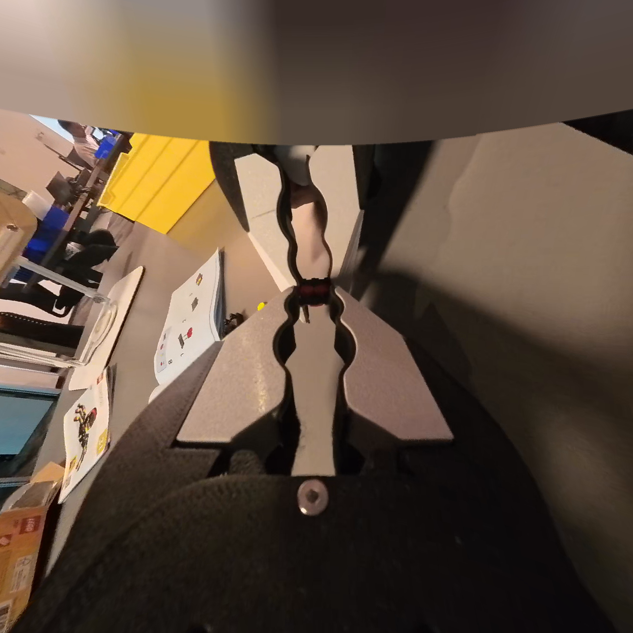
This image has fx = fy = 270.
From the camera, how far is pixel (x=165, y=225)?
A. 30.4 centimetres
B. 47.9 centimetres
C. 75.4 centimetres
B.

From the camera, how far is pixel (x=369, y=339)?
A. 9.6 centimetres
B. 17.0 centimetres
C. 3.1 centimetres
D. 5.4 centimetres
A.

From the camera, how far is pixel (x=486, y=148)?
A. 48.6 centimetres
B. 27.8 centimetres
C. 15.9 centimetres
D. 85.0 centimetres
C.

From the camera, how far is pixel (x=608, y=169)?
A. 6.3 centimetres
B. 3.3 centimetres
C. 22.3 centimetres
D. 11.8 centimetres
D.

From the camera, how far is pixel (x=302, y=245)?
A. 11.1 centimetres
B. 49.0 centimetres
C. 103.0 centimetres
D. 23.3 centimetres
D.

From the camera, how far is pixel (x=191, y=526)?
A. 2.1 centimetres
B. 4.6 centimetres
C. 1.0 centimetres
B.

